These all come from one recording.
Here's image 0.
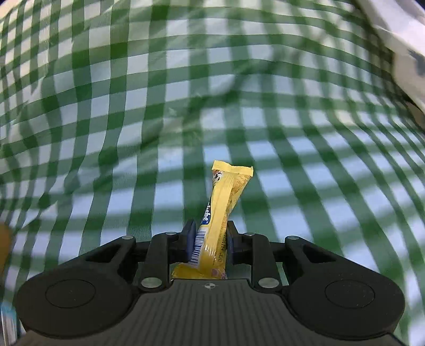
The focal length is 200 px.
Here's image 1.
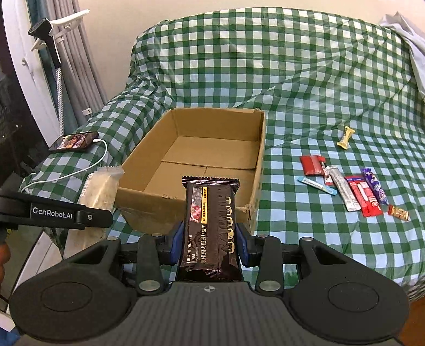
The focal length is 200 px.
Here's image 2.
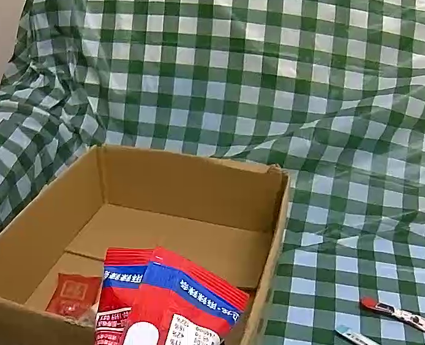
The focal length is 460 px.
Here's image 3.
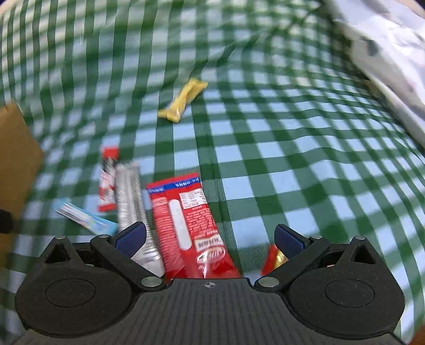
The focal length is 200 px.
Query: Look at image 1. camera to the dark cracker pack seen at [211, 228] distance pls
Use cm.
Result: 11.8
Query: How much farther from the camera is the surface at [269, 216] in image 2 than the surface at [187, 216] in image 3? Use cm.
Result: 43.1
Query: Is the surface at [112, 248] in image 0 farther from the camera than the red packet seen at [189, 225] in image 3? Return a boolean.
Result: False
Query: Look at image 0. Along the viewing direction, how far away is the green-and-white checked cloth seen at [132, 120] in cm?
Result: 23.6
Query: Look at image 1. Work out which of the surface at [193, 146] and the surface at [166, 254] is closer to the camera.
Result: surface at [166, 254]
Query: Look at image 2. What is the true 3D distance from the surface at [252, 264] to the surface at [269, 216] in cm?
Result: 7.9
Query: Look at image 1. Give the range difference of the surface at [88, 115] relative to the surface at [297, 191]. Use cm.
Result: 37.1
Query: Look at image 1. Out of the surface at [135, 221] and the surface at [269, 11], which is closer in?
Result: surface at [135, 221]
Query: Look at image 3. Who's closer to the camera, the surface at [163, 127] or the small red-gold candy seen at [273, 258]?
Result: small red-gold candy seen at [273, 258]
